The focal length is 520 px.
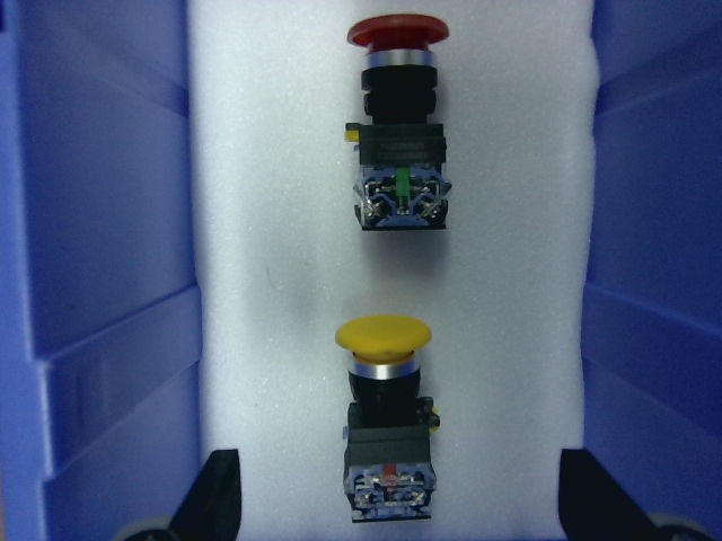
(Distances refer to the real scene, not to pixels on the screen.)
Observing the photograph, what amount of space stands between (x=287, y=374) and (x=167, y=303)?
2.52 inches

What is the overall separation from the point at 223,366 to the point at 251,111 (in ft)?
0.37

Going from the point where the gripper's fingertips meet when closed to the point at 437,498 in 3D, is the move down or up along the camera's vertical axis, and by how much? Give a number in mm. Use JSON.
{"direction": "down", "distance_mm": 46}

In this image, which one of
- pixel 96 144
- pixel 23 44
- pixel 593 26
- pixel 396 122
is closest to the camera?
pixel 23 44

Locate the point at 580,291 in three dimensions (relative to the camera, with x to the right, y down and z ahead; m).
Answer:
(0.094, 0.008, 0.227)

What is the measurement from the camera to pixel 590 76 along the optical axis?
0.708 feet

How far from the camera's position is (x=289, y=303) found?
23.1cm

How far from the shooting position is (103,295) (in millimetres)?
155

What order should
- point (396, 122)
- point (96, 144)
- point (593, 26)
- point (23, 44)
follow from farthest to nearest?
point (593, 26), point (396, 122), point (96, 144), point (23, 44)

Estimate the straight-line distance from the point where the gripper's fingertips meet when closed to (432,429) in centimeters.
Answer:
5.0

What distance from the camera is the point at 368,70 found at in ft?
0.63

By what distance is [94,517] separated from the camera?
0.491ft

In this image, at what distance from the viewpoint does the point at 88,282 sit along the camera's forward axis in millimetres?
148

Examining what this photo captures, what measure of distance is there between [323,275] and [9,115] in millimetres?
132

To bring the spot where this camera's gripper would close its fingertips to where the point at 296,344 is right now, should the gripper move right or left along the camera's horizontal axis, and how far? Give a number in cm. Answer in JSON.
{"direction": "left", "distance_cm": 4.3}

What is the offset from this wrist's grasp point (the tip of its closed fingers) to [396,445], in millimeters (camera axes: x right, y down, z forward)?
(0, 10, 45)

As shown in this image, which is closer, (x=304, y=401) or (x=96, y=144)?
(x=96, y=144)

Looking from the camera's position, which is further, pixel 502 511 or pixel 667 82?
pixel 502 511

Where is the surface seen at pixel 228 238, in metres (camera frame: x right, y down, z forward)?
(-0.059, -0.015, 0.227)

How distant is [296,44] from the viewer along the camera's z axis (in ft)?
0.71

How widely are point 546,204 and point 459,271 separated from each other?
1.82 inches

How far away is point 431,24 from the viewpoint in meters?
0.19

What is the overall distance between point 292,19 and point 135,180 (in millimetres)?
96

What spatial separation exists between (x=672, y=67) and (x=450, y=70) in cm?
8.3

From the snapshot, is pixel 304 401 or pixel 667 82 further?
pixel 304 401

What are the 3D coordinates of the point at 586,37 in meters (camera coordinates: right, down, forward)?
(0.091, -0.097, 0.214)

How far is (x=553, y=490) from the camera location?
0.773 feet
